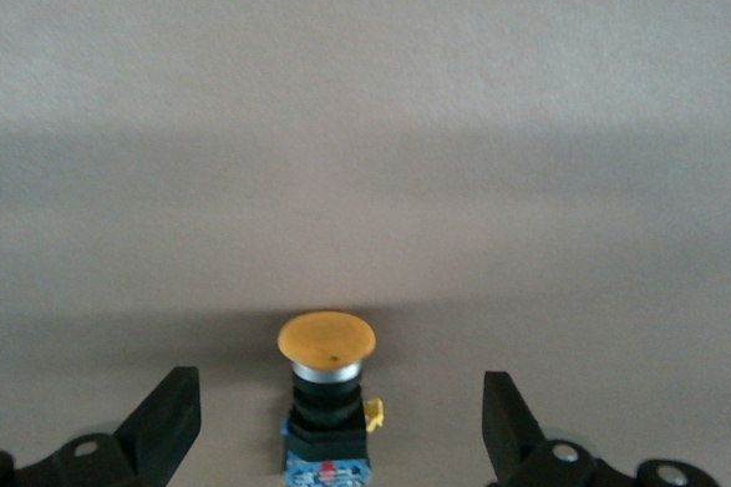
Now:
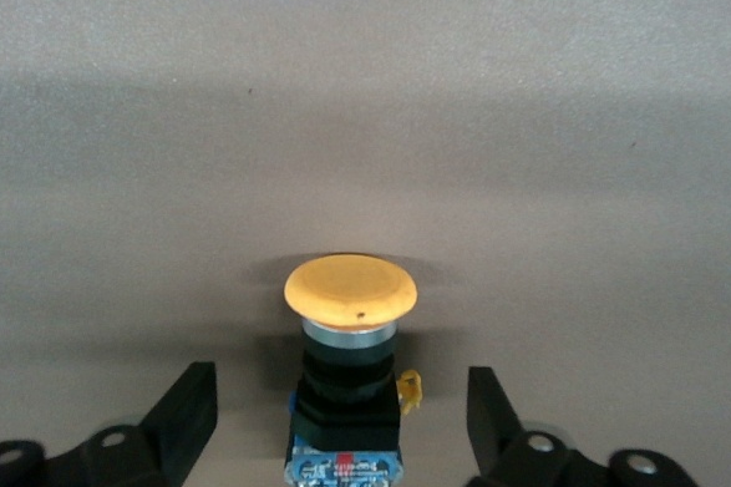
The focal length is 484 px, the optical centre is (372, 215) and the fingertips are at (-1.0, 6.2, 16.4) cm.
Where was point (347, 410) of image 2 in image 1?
[327, 430]
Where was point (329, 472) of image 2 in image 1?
[315, 478]
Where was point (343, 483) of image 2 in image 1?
[326, 486]
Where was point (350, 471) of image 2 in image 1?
[331, 476]
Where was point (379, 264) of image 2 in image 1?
[348, 319]
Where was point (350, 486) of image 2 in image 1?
out of view
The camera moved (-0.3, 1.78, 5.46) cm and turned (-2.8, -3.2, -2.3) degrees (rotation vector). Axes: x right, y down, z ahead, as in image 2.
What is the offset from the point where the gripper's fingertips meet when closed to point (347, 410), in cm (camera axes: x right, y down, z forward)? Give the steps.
Same point in image 1: (327, 430)
Lens distortion: small, but the point shifts too little to triangulate reliably
Estimated depth ≈ 14.1 cm
Right of the camera = (x - centre x) · depth / focal length = (347 - 372) · 14.1 / 484 = -0.7 cm
Down from the camera = (y - centre y) · depth / focal length = (410 - 215) · 14.1 / 484 = 5.7 cm
Offset = (right, down, depth) - fingertips = (-0.7, 5.7, 14.1) - (-1.0, 6.2, 16.4) = (0.3, -0.5, -2.3) cm
Would closing now pinch that exact spot? yes
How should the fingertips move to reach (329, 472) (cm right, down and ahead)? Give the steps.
Same point in image 1: (315, 478)
Lens distortion: small
Corrected for the turn = (315, 478) rotated by (2.8, 3.2, 2.3) degrees = (334, 445)
Parallax in y = 445 - 472 = -27 px
Pixels from centre = 445 - 215 = 230 px
Depth = (focal length · move down - pixels from centre · move ahead) / parallax = (484 · 1.78 - 230 · 5.46) / (-27) = (861.52 - 1255.8) / (-27) = -394.28 / (-27) = 14.6 cm
Right of the camera = (x - centre x) · depth / focal length = (329 - 372) · 14.6 / 484 = -1.3 cm
Down from the camera = (y - centre y) · depth / focal length = (472 - 215) · 14.6 / 484 = 7.8 cm
Offset = (right, down, depth) - fingertips = (-1.3, 7.8, 14.6) - (-1.0, 6.2, 16.4) = (-0.3, 1.6, -1.8) cm
Would closing now pinch that exact spot? maybe
